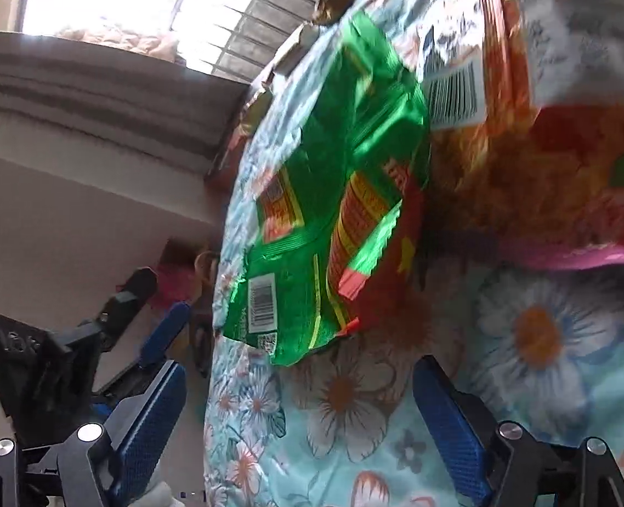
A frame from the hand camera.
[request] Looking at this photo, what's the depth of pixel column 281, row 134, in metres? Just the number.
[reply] 0.338
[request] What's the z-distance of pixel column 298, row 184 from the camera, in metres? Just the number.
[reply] 0.232
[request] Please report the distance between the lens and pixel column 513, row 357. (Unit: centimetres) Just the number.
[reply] 9.5
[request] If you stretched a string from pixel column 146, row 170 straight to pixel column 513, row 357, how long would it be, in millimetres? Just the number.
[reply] 1483
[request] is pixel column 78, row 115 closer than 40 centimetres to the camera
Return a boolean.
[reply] False
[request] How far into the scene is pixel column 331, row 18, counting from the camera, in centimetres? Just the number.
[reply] 32.0
